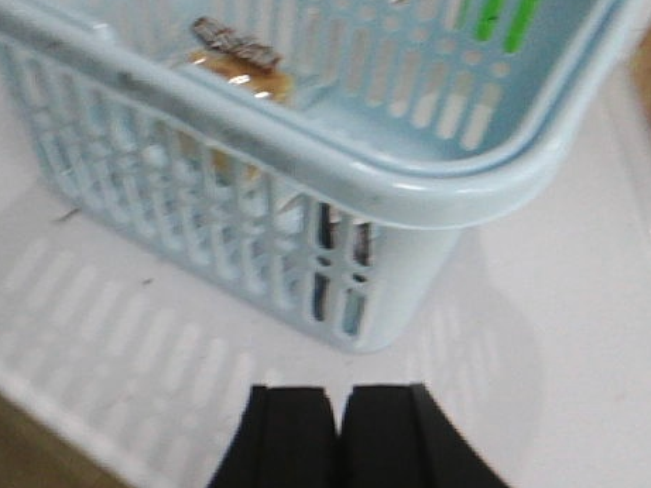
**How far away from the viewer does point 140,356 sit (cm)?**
Point 140,356 has a depth from the camera of 39.5 cm.

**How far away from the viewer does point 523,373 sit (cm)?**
Point 523,373 has a depth from the camera of 40.7 cm.

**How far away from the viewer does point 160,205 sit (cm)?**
Point 160,205 has a depth from the camera of 37.6 cm.

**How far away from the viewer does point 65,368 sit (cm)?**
Point 65,368 has a depth from the camera of 38.7 cm.

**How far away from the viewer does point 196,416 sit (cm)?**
Point 196,416 has a depth from the camera of 37.6 cm.

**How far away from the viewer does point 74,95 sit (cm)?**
Point 74,95 has a depth from the camera of 33.5 cm.

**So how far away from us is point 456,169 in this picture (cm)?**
In this image, the depth of point 456,169 is roughly 24.2 cm.

